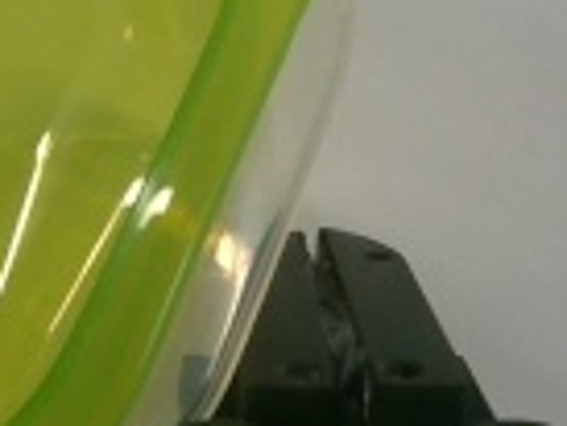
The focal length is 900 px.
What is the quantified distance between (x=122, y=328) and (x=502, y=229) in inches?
2.27

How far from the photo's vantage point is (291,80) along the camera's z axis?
15.3 cm

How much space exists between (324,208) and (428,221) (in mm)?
16

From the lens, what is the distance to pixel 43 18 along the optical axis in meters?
0.17

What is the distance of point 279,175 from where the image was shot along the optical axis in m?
0.14

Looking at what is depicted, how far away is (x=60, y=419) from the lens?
122mm

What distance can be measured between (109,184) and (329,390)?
8.3 cm

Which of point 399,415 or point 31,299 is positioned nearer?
point 399,415

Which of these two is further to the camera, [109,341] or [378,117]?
[378,117]

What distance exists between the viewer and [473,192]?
138mm

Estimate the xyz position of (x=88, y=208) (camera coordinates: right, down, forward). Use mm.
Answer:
(-33, -1, 150)

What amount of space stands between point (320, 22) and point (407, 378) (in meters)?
0.10

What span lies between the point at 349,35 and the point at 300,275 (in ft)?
0.22

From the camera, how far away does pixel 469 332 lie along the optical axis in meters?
0.13

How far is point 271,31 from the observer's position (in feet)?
0.51

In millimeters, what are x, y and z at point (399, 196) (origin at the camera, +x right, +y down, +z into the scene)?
(18, -2, 141)

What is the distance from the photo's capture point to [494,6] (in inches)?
6.04

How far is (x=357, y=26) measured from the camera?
158mm

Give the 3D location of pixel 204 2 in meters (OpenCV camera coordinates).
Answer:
(-0.015, -0.039, 0.167)

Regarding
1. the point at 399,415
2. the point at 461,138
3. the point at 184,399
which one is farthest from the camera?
the point at 461,138

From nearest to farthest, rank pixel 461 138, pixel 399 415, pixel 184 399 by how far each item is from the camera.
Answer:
1. pixel 399 415
2. pixel 184 399
3. pixel 461 138
